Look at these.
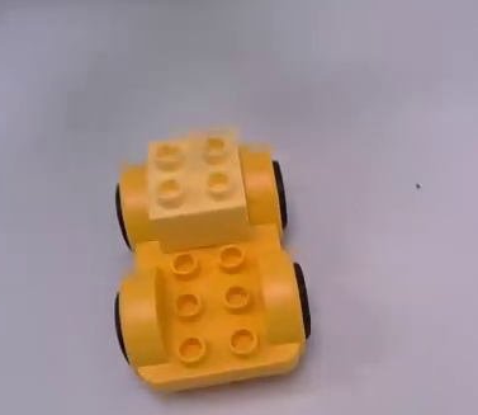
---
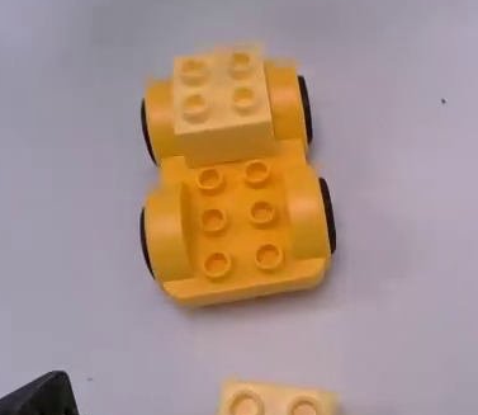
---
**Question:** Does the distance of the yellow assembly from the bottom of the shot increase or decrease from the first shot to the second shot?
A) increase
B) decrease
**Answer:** A

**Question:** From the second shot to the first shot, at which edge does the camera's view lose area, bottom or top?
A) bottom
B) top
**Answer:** A

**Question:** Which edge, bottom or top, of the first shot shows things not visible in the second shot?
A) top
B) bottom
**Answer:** A

